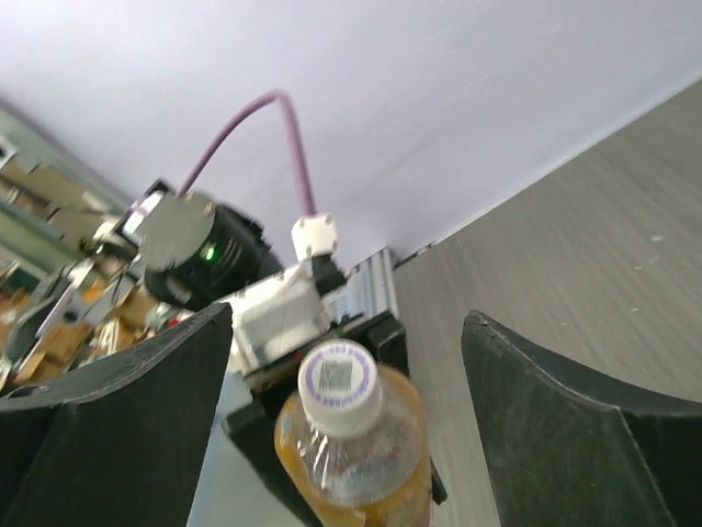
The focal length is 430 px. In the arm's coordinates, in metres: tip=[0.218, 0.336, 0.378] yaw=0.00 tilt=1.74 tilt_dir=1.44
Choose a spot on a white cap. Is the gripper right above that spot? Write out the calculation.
White cap: at (340, 387)
Where the gripper would land: (375, 343)
Offset right in the image ~ -0.013 m
Offset up in the image ~ -0.015 m
Image right, in the arm's axes = (cos(yaw), sin(yaw)) = (cos(0.00), sin(0.00)) = (1.000, 0.000)
Image up, in the arm's axes = (-sin(yaw), cos(yaw)) = (0.000, 1.000)
Move = offset right * image right + offset up * image up = -0.013 * (1.000, 0.000) + (-0.015) * (0.000, 1.000) = (-0.013, -0.015) m
New position = tip + move = (0.218, 0.336) + (-0.013, -0.015) = (0.205, 0.321) m
Length of the move = sqrt((-0.013)**2 + (-0.015)**2) = 0.01985 m
Lined up (within 0.02 m)? 0.01985 < 0.02, so yes
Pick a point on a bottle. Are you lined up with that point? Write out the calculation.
Bottle: at (352, 441)
Where the gripper would land: (375, 343)
Offset right in the image ~ -0.023 m
Offset up in the image ~ -0.023 m
Image right, in the arm's axes = (cos(yaw), sin(yaw)) = (cos(0.00), sin(0.00)) = (1.000, 0.000)
Image up, in the arm's axes = (-sin(yaw), cos(yaw)) = (0.000, 1.000)
Move = offset right * image right + offset up * image up = -0.023 * (1.000, 0.000) + (-0.023) * (0.000, 1.000) = (-0.023, -0.023) m
New position = tip + move = (0.218, 0.336) + (-0.023, -0.023) = (0.195, 0.313) m
Length of the move = sqrt((-0.023)**2 + (-0.023)**2) = 0.033 m
Lined up (within 0.02 m)? 0.033 >= 0.02, so no
